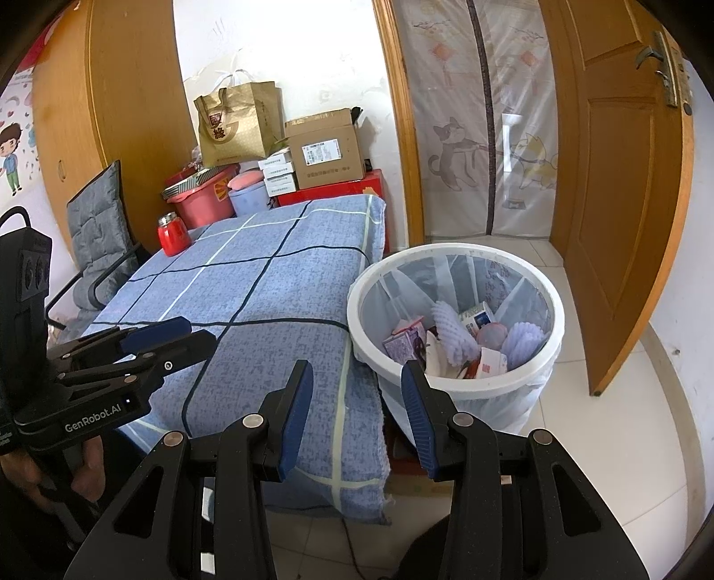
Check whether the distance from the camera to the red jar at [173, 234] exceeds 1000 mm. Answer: No
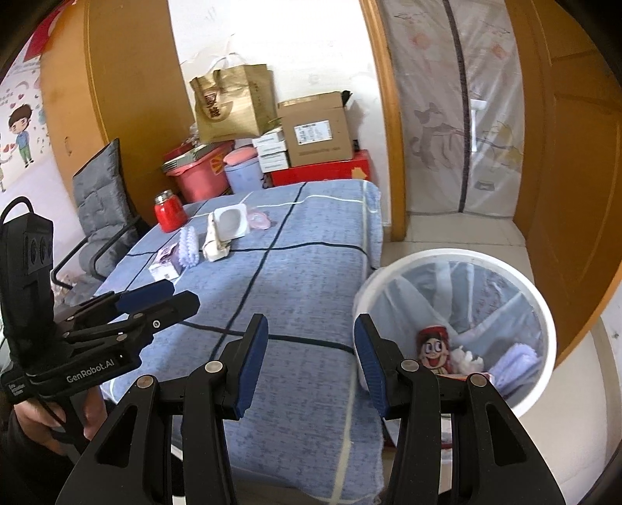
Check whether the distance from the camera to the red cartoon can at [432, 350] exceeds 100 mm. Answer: Yes
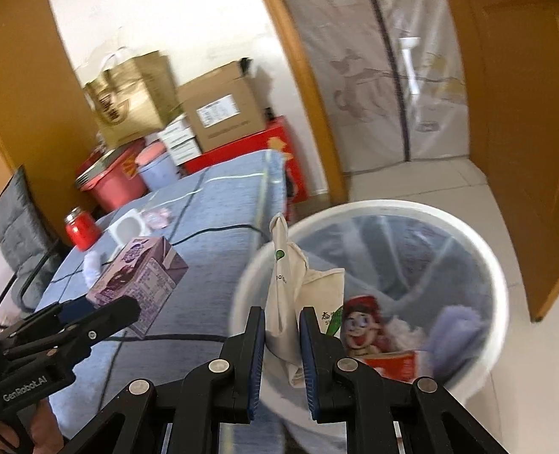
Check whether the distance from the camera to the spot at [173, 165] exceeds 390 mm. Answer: Yes
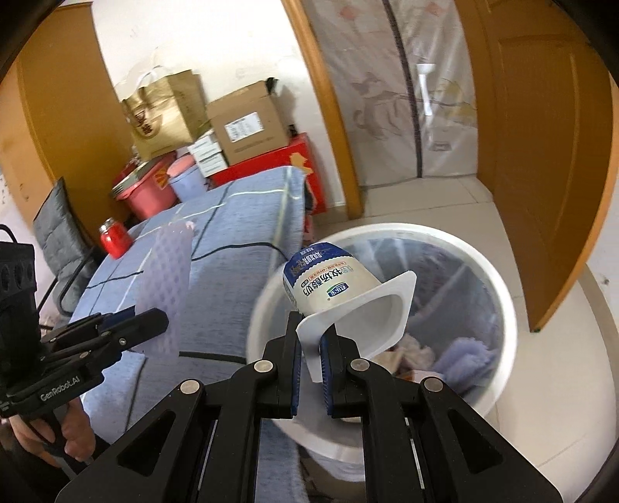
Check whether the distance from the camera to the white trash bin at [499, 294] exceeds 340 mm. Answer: No
